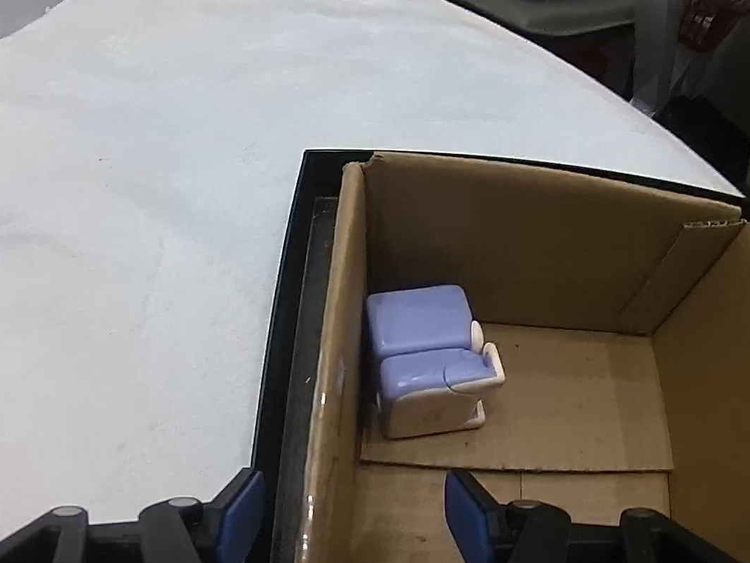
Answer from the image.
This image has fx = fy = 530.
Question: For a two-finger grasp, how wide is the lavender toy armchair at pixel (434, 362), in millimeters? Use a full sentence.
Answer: The real-world width of the lavender toy armchair at pixel (434, 362) is close to 43 millimeters.

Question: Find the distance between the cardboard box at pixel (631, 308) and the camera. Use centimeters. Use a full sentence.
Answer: Looking through the camera, the cardboard box at pixel (631, 308) is about 20.9 centimeters away.

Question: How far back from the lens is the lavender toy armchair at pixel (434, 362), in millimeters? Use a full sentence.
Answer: Measured from the camera, the lavender toy armchair at pixel (434, 362) is 179 millimeters away.

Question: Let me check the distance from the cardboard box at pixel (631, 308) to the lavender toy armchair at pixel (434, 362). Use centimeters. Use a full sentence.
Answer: Measured point to point, the cardboard box at pixel (631, 308) and the lavender toy armchair at pixel (434, 362) are 10.2 centimeters apart.

